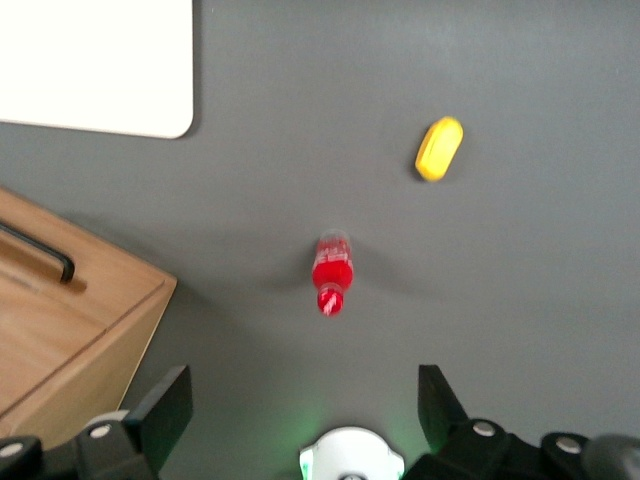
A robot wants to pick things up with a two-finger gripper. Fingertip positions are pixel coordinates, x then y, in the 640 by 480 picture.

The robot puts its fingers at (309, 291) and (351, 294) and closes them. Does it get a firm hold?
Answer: Yes

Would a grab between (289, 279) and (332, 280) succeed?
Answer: No

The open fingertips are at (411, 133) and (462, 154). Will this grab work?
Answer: Yes

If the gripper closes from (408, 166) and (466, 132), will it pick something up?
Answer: Yes

